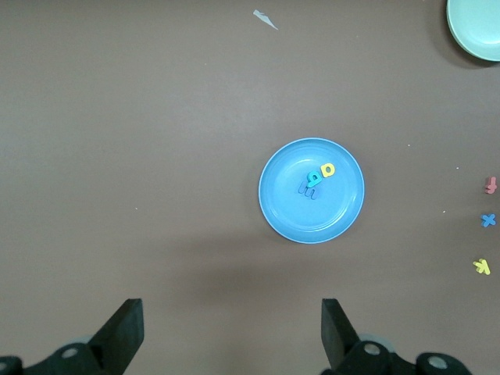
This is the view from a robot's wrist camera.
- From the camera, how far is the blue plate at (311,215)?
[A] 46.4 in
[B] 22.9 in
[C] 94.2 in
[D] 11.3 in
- B
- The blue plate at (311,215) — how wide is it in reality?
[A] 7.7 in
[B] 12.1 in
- A
